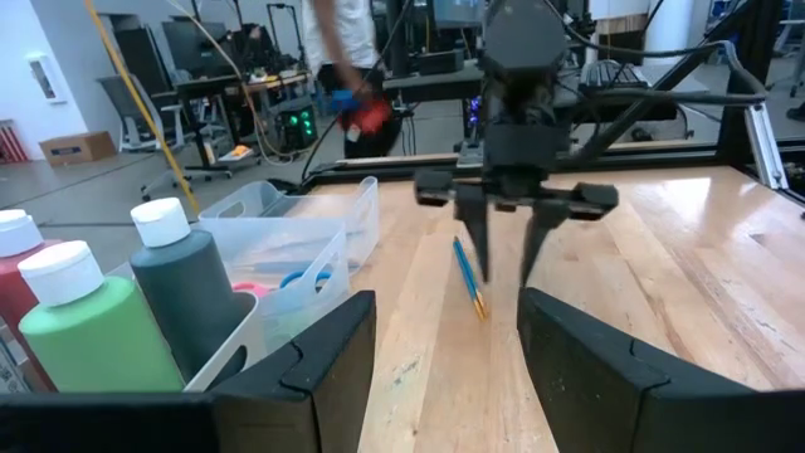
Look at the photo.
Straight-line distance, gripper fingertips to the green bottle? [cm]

The green bottle is 18.2 cm away.

